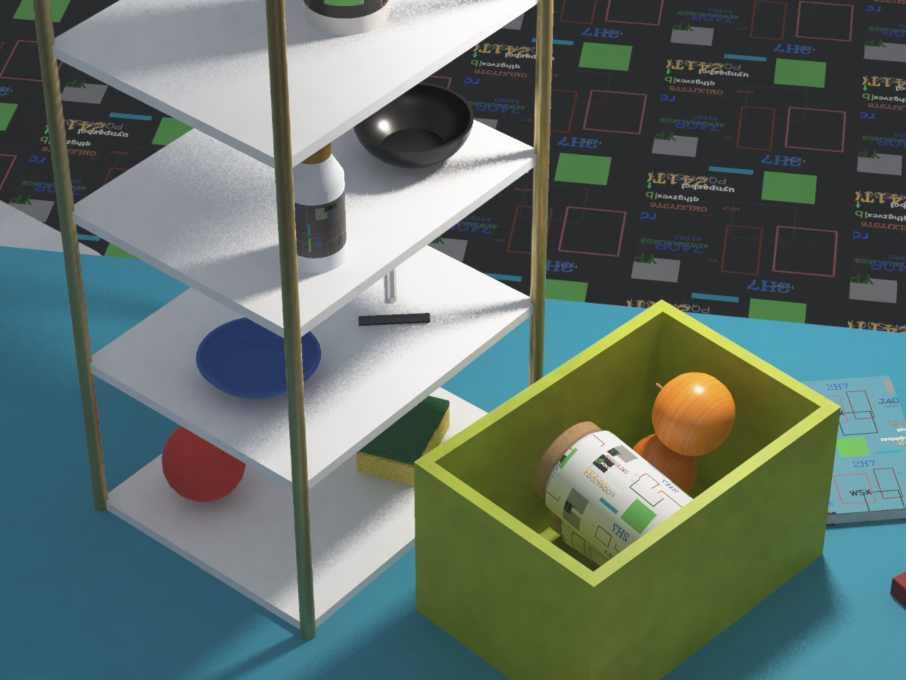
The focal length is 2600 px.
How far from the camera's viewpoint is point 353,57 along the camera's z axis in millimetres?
1986

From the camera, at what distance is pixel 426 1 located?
204.7 cm

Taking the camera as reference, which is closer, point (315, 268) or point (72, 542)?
point (315, 268)

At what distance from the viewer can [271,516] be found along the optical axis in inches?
90.14

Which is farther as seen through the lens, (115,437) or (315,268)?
(115,437)

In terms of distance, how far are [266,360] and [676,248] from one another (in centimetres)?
152.6

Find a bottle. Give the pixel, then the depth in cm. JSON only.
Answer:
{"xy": [319, 212], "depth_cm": 200.2}

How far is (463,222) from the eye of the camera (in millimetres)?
3693

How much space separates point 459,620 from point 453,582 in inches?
1.61

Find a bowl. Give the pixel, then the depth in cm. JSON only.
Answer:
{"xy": [417, 127], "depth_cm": 218.4}

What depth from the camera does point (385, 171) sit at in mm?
2143

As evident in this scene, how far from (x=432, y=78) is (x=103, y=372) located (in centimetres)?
184.9

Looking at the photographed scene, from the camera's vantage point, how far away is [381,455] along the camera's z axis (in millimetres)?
2308

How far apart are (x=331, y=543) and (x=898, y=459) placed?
0.518 meters

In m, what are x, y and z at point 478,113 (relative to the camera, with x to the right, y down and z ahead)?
(0.038, -0.340, 3.901)

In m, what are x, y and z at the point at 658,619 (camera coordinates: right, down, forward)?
(0.166, 0.226, 2.100)

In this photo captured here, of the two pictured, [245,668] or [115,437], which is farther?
[115,437]

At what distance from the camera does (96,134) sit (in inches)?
151.97

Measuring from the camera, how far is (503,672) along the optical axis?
2.157m
